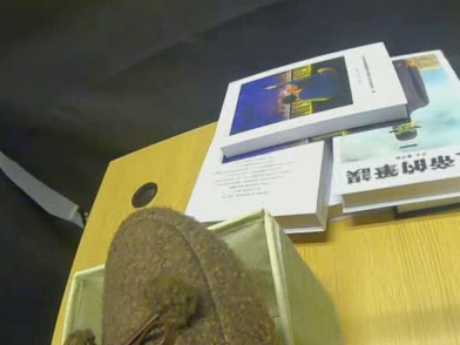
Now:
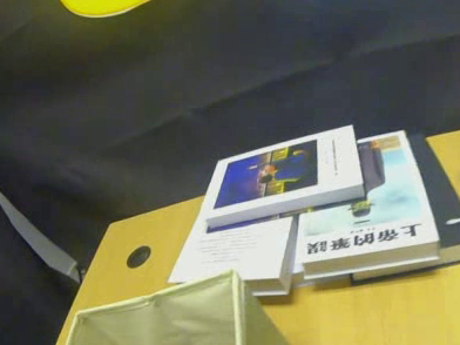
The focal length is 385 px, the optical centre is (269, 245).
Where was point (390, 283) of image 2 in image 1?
[438, 217]
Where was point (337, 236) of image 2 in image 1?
[381, 162]
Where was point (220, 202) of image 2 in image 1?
[236, 127]
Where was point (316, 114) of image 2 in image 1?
[336, 36]
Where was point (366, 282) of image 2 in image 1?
[411, 215]
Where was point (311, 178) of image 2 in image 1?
[343, 97]
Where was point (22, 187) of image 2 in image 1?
[13, 134]
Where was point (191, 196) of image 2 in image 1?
[202, 123]
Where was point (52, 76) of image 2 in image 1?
[35, 13]
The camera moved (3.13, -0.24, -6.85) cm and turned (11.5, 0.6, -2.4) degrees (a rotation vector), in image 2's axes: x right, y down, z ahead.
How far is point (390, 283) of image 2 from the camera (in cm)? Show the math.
Match in image 1: (438, 217)
Lens distortion: too large to triangulate
Depth by eye ≈ 46.4 cm
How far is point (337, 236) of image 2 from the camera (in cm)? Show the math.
Match in image 1: (381, 162)
Lens distortion: too large to triangulate
Depth by eye ≈ 45.4 cm
